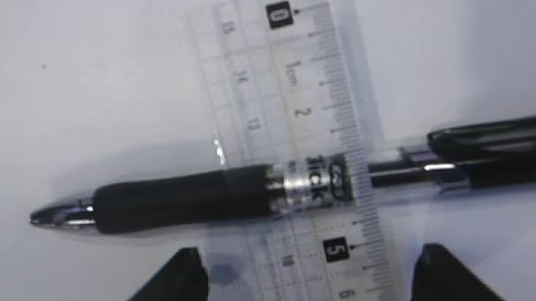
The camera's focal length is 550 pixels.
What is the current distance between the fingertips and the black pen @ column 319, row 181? 0.019 m
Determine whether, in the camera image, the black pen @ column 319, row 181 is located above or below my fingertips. above
